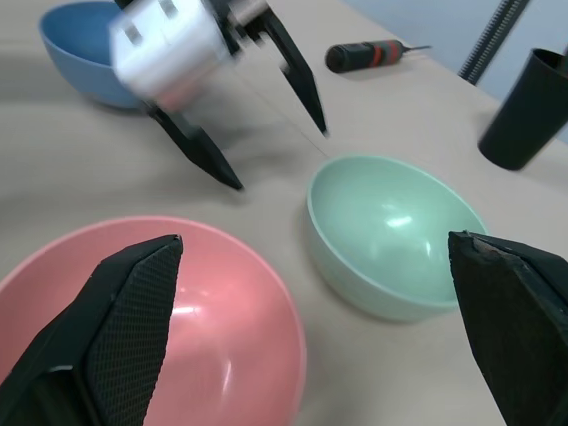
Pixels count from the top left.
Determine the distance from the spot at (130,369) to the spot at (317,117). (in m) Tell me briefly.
Approximately 0.248 m.
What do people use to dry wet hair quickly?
A hair dryer
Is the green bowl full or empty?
Empty
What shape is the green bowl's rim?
Round
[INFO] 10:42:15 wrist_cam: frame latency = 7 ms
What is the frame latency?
7 ms
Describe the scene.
Pink, green and blue bowls sit on a pale tabletop. A blurry white device with two black fingers hangs above the table, and a tool with a black and red handle and a black cup-like container are farther back. Dark gripper fingers frame the lower corners of the view.
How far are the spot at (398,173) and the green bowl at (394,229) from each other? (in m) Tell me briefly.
Approximately 0.046 m.
